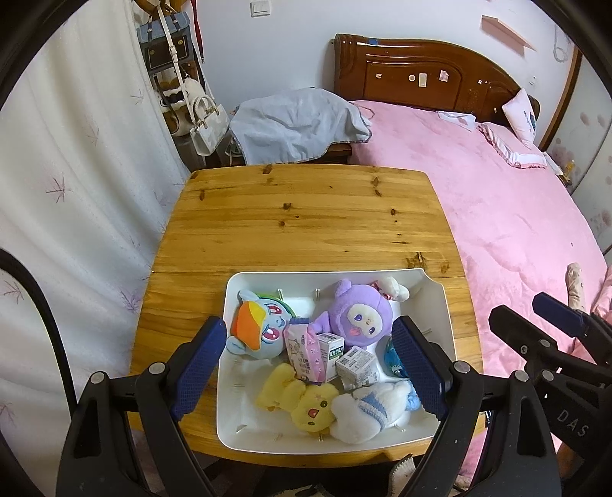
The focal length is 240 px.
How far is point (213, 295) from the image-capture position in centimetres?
39.2

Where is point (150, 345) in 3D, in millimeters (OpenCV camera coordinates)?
(-287, 165, 337)

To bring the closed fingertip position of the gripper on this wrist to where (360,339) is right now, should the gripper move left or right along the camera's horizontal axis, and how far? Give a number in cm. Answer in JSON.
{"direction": "right", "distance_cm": 7.4}

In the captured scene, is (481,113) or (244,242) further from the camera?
(481,113)

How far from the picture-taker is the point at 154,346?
13.26 inches

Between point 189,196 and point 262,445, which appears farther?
point 189,196

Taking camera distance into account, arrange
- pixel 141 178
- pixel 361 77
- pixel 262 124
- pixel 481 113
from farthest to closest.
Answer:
1. pixel 481 113
2. pixel 361 77
3. pixel 262 124
4. pixel 141 178

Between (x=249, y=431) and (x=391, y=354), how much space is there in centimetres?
23.8

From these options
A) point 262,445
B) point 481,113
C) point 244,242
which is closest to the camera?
point 262,445

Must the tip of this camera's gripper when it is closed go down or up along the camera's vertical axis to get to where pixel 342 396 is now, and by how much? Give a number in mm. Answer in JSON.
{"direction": "down", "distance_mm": 139}

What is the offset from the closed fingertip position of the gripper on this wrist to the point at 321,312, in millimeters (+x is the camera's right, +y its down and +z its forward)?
(23, 57, 242)

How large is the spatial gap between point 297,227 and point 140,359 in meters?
0.41

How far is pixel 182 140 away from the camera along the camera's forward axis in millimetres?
845

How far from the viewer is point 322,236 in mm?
454

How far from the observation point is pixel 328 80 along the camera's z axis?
0.99 meters

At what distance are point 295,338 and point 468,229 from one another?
2.130 feet

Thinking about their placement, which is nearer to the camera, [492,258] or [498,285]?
[498,285]

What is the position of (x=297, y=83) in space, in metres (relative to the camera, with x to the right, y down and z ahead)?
(-0.053, -0.901, 0.992)

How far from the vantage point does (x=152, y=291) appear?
0.39 metres

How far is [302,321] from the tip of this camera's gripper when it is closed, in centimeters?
16.0

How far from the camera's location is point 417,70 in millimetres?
837

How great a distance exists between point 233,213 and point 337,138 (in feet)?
2.02

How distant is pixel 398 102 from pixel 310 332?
1282 millimetres

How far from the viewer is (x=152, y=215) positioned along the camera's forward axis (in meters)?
0.54

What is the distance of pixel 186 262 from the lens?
1.402ft

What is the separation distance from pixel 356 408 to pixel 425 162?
0.85m

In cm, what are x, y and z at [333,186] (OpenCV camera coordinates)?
(6.2, -16.0, 52.7)
